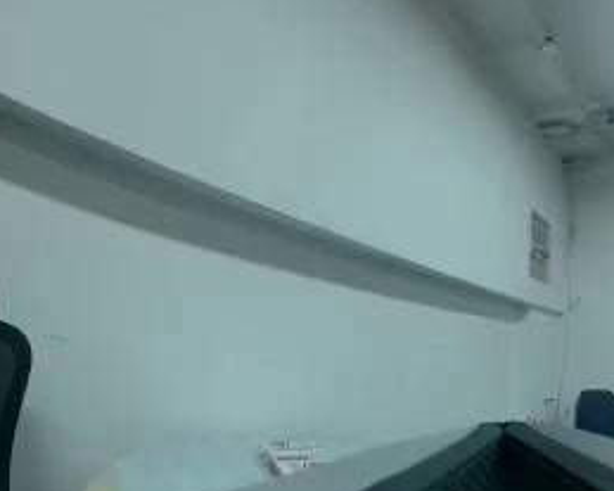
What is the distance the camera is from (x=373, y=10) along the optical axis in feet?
5.214

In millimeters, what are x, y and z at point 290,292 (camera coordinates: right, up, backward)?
(-67, -181, -1464)

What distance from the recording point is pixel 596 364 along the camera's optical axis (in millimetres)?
2340

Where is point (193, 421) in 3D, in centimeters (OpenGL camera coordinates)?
(-40.2, -54.8, -119.6)

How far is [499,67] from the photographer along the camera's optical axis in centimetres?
222.7

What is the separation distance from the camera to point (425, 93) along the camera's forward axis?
177.3 centimetres

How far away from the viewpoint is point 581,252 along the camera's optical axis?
2.738 metres

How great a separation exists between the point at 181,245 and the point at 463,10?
2086 millimetres

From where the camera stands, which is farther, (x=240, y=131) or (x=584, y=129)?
(x=584, y=129)

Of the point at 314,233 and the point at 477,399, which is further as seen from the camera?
the point at 477,399

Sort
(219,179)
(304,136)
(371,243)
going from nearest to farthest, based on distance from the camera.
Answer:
(219,179), (304,136), (371,243)

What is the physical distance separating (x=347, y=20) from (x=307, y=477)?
5.781 ft

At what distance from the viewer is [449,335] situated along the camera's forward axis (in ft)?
6.397

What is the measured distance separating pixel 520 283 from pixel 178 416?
2.191m

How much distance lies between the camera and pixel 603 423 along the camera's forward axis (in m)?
1.823

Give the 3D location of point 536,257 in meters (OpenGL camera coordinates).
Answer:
(1.764, -0.091, -2.408)

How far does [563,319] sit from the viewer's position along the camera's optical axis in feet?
8.784

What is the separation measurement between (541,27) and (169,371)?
2.503 metres

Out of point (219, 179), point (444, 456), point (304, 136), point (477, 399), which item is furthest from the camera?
point (477, 399)

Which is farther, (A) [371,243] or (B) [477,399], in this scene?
(B) [477,399]

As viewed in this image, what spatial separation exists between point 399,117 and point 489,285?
3.805 feet

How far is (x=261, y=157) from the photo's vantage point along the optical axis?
4.184ft

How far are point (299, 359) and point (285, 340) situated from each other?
3.84 inches
